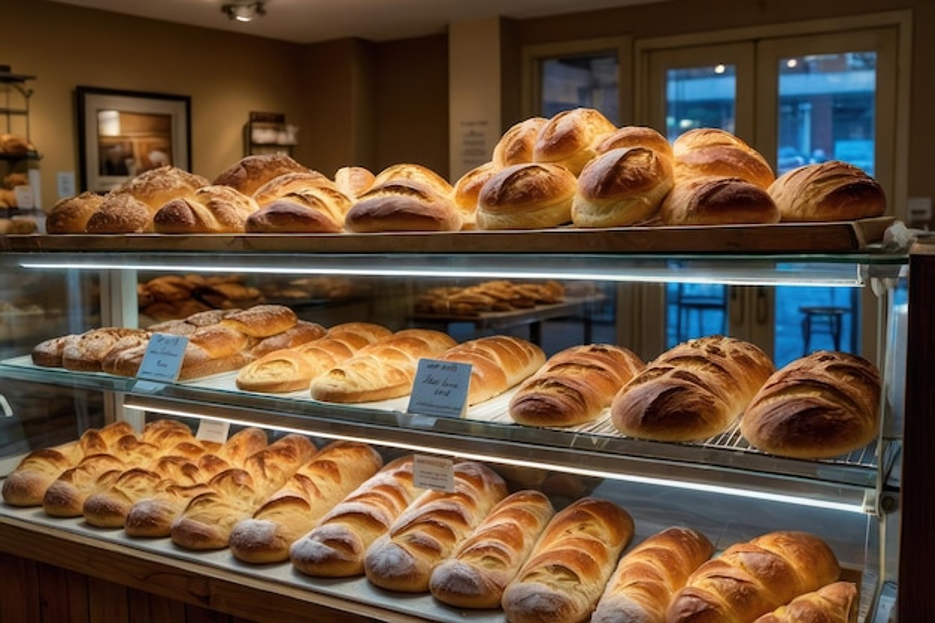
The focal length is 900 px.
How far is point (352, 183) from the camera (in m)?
2.126
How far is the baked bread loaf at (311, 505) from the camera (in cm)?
198.4
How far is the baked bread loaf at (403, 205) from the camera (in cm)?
173.4
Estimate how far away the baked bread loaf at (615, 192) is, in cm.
151.3
